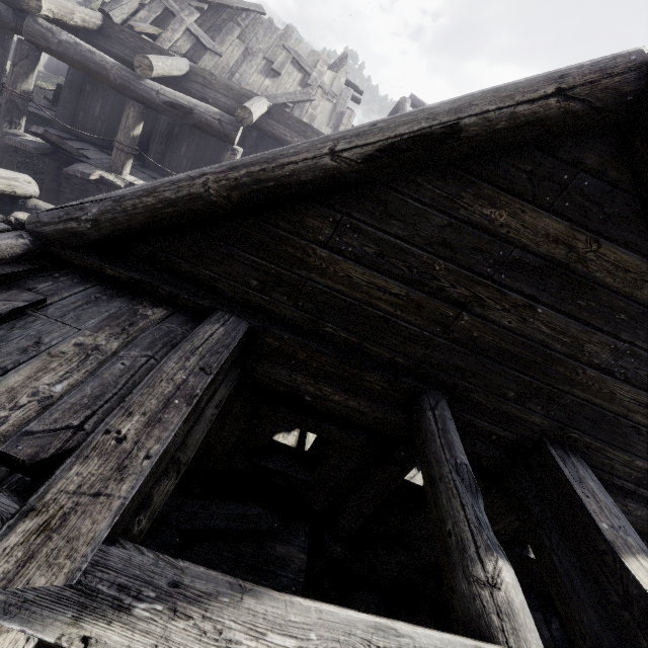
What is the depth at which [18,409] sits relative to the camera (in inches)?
74.9

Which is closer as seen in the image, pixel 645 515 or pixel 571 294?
pixel 571 294

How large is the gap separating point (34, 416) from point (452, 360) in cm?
342

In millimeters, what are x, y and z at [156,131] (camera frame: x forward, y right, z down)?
(9328, -4824, -5553)

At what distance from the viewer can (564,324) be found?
313 cm

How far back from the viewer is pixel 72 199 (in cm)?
997

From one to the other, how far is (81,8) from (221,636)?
11995mm

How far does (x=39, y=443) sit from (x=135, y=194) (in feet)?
7.06

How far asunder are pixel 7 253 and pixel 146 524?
2660 millimetres

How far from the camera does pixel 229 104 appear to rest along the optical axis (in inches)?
362

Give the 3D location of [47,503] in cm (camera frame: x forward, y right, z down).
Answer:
(146, -125, 81)

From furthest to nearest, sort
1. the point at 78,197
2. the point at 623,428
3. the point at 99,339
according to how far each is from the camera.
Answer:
the point at 78,197, the point at 623,428, the point at 99,339

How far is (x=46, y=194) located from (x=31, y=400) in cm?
1108

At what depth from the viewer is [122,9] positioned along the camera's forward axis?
8.98 meters

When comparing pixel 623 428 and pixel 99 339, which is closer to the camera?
pixel 99 339

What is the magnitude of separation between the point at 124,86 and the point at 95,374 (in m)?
7.98

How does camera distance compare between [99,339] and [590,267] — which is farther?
[590,267]

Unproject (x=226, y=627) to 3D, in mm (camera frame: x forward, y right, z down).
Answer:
(1326, -400, 1241)

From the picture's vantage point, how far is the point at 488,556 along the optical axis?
1978 millimetres

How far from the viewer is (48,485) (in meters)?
1.52

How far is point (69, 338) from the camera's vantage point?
249 cm

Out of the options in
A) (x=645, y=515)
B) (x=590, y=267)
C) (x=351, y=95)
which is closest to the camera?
(x=590, y=267)

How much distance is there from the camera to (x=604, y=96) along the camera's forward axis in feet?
7.26
